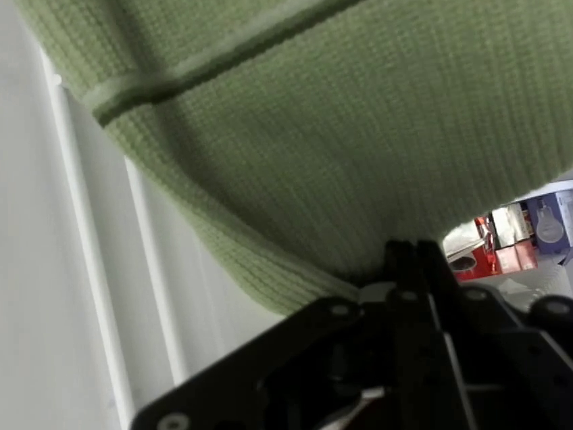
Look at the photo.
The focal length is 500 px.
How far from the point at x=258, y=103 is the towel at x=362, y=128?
29 millimeters
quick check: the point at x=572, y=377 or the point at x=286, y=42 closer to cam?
The point at x=572, y=377
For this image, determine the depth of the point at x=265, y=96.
133 millimeters
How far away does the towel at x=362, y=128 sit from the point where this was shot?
136 millimeters
